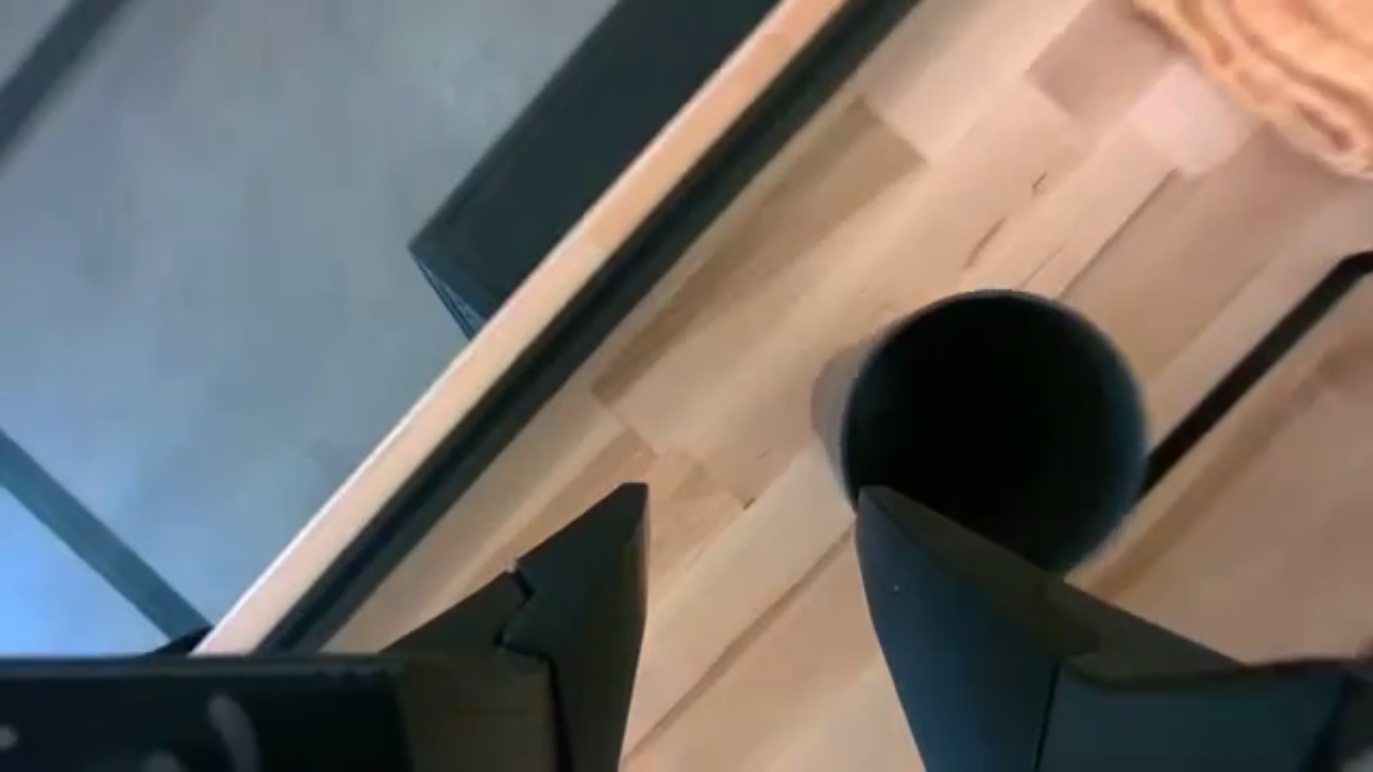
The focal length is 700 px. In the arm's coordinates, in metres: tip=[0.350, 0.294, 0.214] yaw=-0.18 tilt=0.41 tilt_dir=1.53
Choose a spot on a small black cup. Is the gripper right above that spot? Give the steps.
Small black cup: at (1032, 374)
Going straight down, the gripper lands at: (744, 458)
Offset right in the picture ≈ 0.096 m
Offset up in the picture ≈ 0.032 m
Picture right, in the arm's axes = (cos(yaw), sin(yaw)) = (cos(-0.18), sin(-0.18)) = (0.984, -0.179)
Picture up, in the arm's axes = (-sin(yaw), cos(yaw)) = (0.179, 0.984)
Move = offset right × picture right + offset up × picture up = 0.096 × (0.984, -0.179) + 0.032 × (0.179, 0.984) = (0.100, 0.014) m
Goal = tip + move = (0.350, 0.294) + (0.100, 0.014) = (0.450, 0.308) m
Length of the move = √(0.100² + 0.014²) = 0.101 m
Lined up (within 0.02 m)? 0.101 ≥ 0.02, so no
